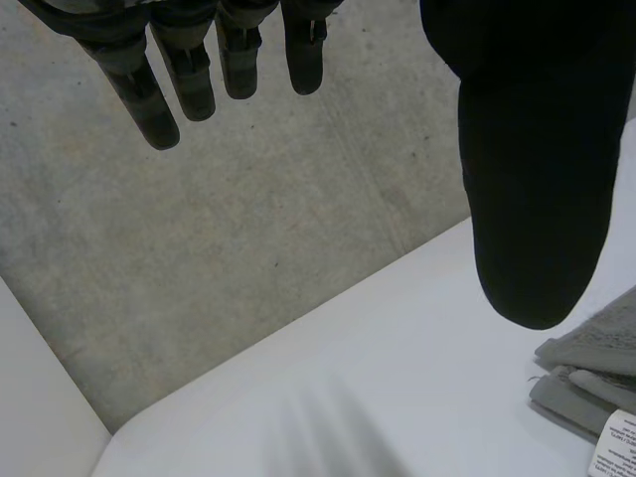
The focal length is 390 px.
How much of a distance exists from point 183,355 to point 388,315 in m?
0.347

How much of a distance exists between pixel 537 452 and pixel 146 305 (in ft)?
1.828

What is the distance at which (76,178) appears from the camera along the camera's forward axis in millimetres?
581

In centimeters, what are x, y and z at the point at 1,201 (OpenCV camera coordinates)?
(-46.1, -5.9, 56.1)

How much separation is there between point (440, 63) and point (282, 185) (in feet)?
1.194

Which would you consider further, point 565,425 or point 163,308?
point 163,308

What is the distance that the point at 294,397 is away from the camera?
0.431 meters

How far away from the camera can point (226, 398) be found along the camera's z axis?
0.511 m

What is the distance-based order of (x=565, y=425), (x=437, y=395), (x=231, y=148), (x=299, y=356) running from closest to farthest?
(x=565, y=425) → (x=437, y=395) → (x=299, y=356) → (x=231, y=148)

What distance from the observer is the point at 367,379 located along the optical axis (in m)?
0.398

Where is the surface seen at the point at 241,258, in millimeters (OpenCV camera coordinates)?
(-127, 28, 644)

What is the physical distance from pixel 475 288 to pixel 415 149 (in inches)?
12.72

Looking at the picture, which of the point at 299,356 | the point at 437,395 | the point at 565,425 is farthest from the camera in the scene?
the point at 299,356

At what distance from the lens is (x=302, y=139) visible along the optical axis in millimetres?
652

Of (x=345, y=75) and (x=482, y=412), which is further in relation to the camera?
(x=345, y=75)

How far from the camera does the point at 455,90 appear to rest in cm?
70.9

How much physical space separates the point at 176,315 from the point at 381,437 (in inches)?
16.61

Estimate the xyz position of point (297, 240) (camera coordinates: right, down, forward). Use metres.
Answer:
(-0.036, -0.001, 0.663)

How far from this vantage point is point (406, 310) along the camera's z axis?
499mm

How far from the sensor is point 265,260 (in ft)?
2.142

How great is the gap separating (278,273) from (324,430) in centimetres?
33.6

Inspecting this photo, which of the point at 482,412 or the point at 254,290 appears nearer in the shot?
the point at 482,412

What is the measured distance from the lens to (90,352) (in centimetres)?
60.2
